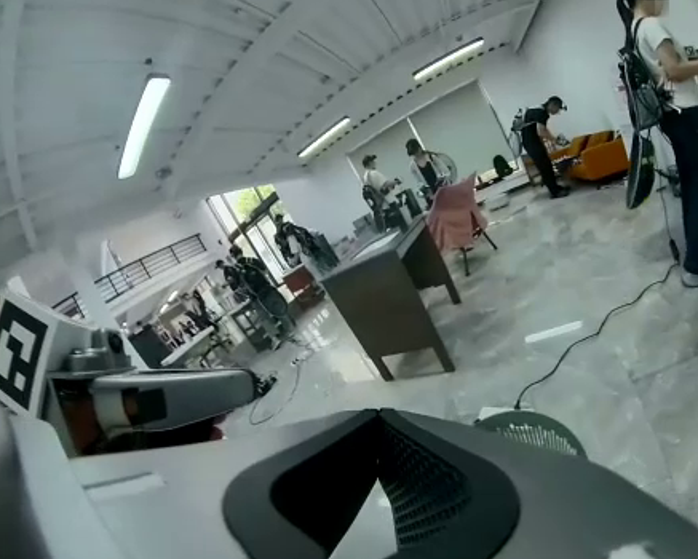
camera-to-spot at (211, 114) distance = 2.13 metres
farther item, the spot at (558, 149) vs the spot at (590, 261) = The spot at (558, 149)
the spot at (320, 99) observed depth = 3.25 metres
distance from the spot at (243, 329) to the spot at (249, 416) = 1.78 metres
